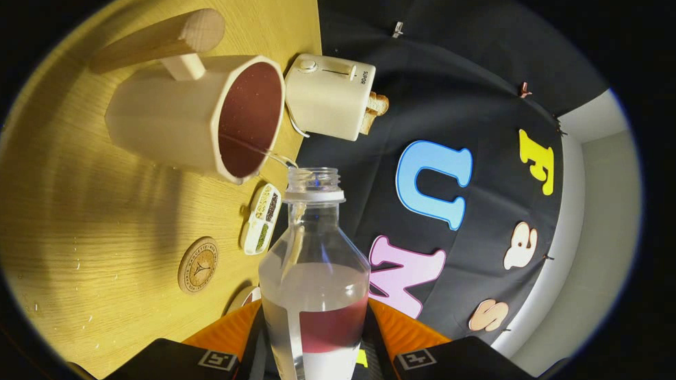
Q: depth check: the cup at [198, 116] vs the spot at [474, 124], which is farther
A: The spot at [474, 124].
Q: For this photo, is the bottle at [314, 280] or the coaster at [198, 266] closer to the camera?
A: The bottle.
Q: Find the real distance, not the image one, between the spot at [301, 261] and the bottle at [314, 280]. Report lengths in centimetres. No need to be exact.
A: 1 cm.
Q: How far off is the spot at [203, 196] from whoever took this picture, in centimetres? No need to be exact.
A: 23 cm.
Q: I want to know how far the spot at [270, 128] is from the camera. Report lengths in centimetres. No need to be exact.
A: 14 cm.
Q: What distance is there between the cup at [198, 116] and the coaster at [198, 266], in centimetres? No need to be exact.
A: 24 cm.
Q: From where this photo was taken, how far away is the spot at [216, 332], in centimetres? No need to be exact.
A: 8 cm.
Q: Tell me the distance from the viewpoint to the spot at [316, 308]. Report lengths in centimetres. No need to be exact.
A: 9 cm.
